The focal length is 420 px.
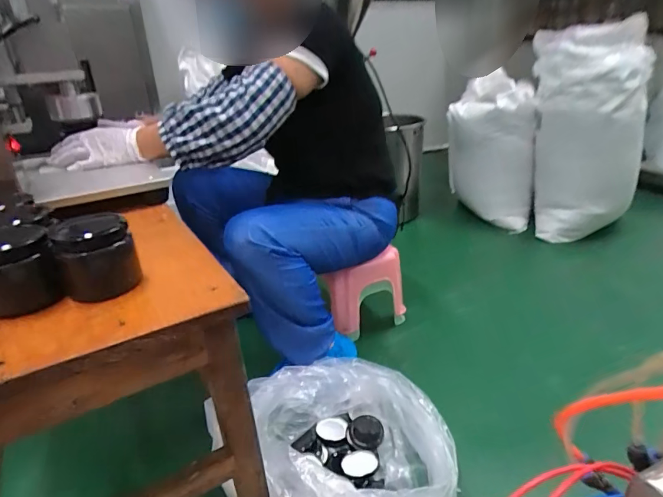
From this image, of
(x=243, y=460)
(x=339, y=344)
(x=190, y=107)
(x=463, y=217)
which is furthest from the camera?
(x=463, y=217)

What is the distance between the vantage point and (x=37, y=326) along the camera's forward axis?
363mm

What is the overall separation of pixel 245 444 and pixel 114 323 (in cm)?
21.1

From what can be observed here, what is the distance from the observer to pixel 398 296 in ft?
3.510

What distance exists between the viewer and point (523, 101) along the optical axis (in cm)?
143.7

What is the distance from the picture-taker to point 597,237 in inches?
57.25

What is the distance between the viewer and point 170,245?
0.500m

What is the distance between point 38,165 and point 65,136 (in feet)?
0.229

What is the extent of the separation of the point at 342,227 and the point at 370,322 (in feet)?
1.149

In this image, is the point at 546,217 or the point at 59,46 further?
the point at 546,217

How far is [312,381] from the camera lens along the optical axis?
82.6 cm

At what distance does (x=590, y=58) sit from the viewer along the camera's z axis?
1215mm

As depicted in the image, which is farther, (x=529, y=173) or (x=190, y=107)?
(x=529, y=173)

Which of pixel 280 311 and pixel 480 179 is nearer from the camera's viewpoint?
pixel 280 311

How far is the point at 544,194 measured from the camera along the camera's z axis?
145.4 cm

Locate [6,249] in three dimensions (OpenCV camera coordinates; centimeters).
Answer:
(-28.2, 0.1, 36.4)

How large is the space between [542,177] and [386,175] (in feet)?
2.476

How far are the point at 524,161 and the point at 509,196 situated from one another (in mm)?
131

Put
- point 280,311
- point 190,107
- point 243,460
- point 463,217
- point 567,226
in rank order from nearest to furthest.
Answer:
1. point 243,460
2. point 190,107
3. point 280,311
4. point 567,226
5. point 463,217

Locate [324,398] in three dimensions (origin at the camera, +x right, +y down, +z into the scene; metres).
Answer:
(-0.013, 0.297, 0.831)

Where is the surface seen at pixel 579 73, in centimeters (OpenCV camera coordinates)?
(70.3, -49.7, 119.9)

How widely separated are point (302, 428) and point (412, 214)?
1083 millimetres

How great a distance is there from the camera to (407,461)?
27.94 inches
